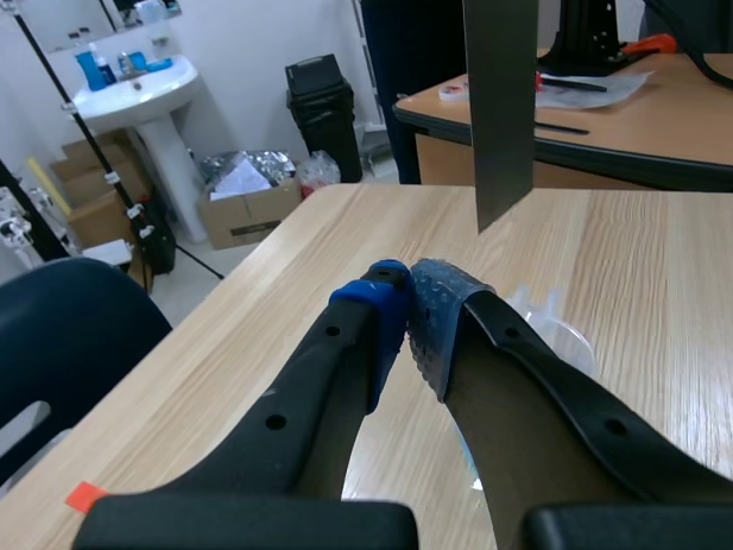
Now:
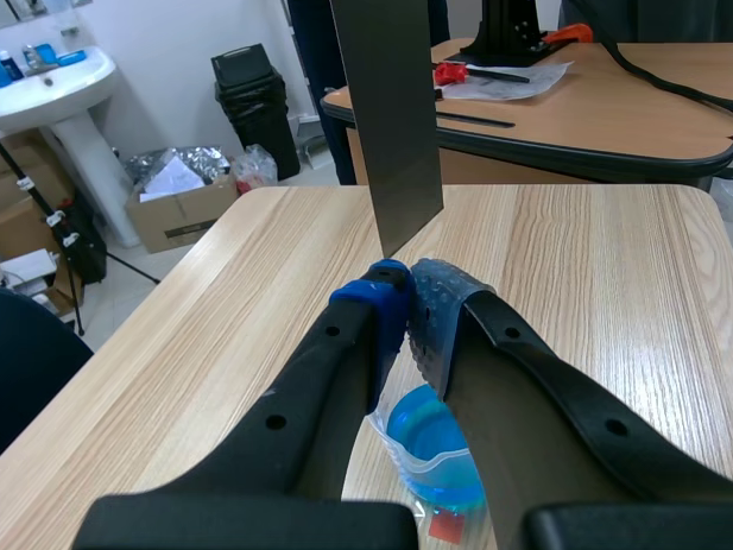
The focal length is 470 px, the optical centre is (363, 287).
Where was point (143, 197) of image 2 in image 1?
[213, 196]
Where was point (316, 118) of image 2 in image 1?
[382, 127]
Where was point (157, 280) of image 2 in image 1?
[221, 276]
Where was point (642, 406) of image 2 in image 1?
[717, 405]
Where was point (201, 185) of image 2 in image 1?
[267, 187]
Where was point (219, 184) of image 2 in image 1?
[284, 187]
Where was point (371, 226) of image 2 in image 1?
[440, 223]
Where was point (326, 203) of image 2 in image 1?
[395, 202]
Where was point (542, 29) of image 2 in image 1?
[621, 39]
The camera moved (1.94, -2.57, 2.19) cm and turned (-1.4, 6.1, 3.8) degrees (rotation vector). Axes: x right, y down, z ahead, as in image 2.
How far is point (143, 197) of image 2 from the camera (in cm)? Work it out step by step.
Same point in image 1: (213, 196)
Lens distortion: small
With the camera's turn undone = (213, 196) rotated by (1.4, -6.1, -3.8) degrees = (148, 192)
Parallax in x = 148 - 143 = 5 px, too small to triangulate
Depth: about 203.6 cm
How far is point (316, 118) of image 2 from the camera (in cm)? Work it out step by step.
Same point in image 1: (382, 127)
Lens distortion: small
With the camera's turn undone = (382, 127) rotated by (1.4, -6.1, -3.8) degrees = (321, 114)
Parallax in x = 321 - 316 = 5 px, too small to triangulate
Depth: about 256.3 cm
